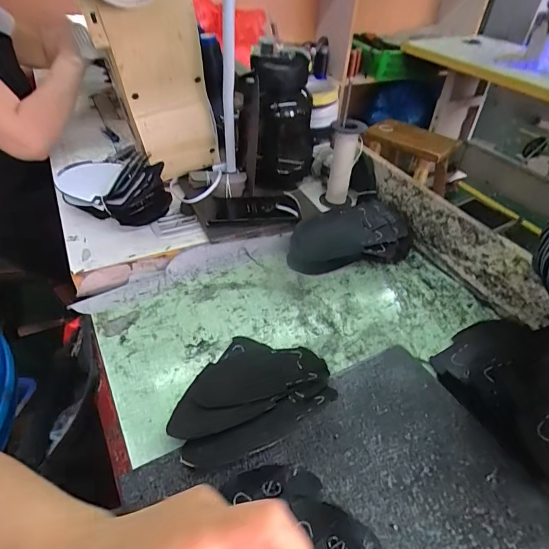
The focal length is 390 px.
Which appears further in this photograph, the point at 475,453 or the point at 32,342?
the point at 32,342

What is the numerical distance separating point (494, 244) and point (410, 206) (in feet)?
0.511

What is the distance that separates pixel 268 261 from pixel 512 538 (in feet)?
1.460

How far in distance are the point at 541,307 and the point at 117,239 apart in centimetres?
60.9

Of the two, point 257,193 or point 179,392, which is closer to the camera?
point 179,392

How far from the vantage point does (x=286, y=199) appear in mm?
676

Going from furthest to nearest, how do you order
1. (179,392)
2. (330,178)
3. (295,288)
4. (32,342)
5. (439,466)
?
(32,342) > (330,178) > (295,288) > (179,392) > (439,466)

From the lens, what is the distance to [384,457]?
0.381 meters

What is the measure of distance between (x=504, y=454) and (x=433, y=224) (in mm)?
349

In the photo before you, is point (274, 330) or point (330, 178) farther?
point (330, 178)

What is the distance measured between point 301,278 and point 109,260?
0.948 feet

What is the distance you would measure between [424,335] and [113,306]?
1.416 feet

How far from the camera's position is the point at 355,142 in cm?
62.8

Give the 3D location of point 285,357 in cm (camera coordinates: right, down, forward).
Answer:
(1.4, 10.2, 48.3)

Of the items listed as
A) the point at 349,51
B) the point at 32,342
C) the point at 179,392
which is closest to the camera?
the point at 179,392

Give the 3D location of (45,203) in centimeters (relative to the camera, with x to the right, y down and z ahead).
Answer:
(-49.9, -15.5, 85.5)

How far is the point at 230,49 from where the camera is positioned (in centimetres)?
47.1

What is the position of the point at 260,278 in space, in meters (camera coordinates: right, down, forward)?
(-0.022, 0.006, 0.609)

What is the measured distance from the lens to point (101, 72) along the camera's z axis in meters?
1.165

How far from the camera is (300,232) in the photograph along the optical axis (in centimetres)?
61.7

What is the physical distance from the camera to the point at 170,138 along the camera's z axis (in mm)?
690

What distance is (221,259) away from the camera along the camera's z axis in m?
0.622

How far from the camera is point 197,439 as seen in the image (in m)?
0.375
